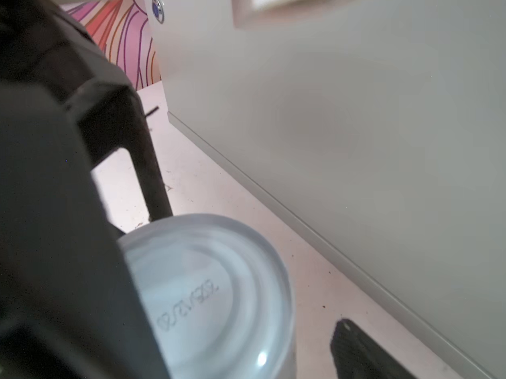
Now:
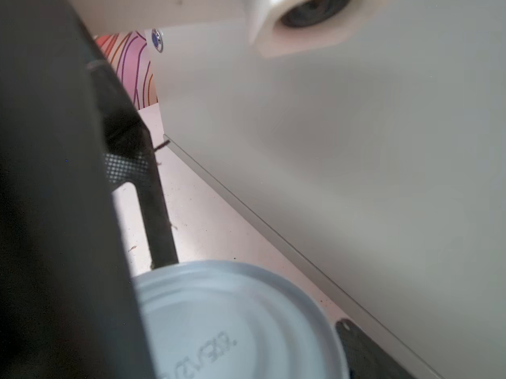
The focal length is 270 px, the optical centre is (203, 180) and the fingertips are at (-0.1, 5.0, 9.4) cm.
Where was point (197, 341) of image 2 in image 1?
[189, 286]
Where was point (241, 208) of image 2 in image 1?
[240, 176]
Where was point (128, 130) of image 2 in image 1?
[117, 97]
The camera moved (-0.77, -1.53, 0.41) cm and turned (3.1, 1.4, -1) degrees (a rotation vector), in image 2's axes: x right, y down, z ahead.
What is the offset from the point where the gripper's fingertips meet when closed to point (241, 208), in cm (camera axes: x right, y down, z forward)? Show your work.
In image 1: (240, 176)
Lens distortion: small, but non-square pixels can throw off triangulation
Estimated depth ≈ 34.6 cm
Right of the camera ≈ 4.9 cm
Down from the camera ≈ 3.3 cm
Offset = (right, down, depth) - fingertips = (4.9, 3.3, 34.6) - (-0.1, 5.0, 9.4) = (5.0, -1.7, 25.2) cm
If I closed now, would that point be between the fingertips? no
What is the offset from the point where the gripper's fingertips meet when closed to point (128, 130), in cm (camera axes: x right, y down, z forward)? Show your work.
In image 1: (117, 97)
Lens distortion: small, but non-square pixels can throw off triangulation
Estimated depth ≈ 10.4 cm
Right of the camera = (x - centre x) × depth / focal length = (128 - 203) × 10.4 / 270 = -2.9 cm
Down from the camera = (y - centre y) × depth / focal length = (130 - 180) × 10.4 / 270 = -1.9 cm
Offset = (right, down, depth) - fingertips = (-2.9, -1.9, 10.4) - (-0.1, 5.0, 9.4) = (-2.8, -6.9, 1.0) cm
If I closed now, would that point be between the fingertips? no
